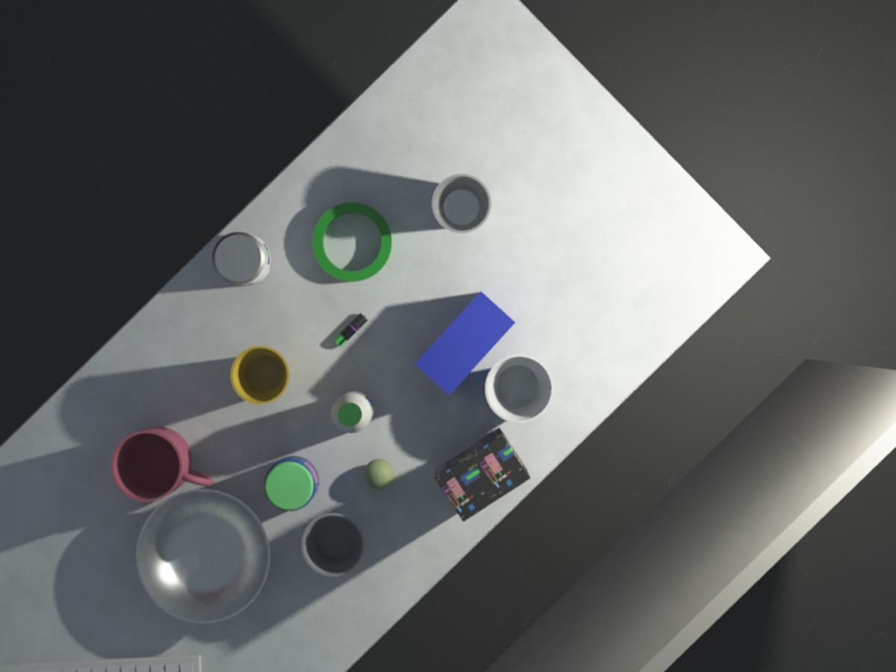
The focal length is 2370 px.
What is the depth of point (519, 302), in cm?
306.6
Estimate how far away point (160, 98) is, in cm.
380.0
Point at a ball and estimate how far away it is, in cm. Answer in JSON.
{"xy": [378, 474], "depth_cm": 302.9}
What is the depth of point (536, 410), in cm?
300.4
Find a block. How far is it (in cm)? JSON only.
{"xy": [465, 343], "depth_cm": 297.6}
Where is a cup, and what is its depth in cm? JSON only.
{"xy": [461, 203], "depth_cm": 306.1}
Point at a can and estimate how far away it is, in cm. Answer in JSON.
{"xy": [241, 258], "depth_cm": 294.5}
